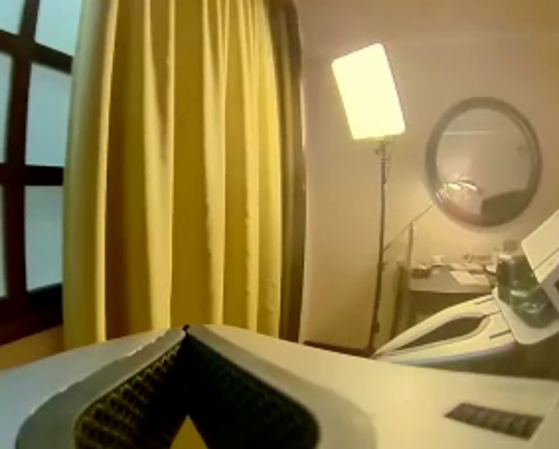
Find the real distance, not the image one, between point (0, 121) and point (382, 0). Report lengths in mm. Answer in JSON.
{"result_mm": 2454}
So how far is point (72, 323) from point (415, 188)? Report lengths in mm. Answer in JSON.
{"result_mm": 2010}
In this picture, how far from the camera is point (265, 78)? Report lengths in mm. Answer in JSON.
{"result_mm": 1220}
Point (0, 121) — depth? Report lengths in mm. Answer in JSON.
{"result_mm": 352}
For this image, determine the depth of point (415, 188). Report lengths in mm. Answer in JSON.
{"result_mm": 1971}
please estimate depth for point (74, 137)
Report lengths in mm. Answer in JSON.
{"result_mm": 394}
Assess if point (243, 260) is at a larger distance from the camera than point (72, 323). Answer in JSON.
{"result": true}
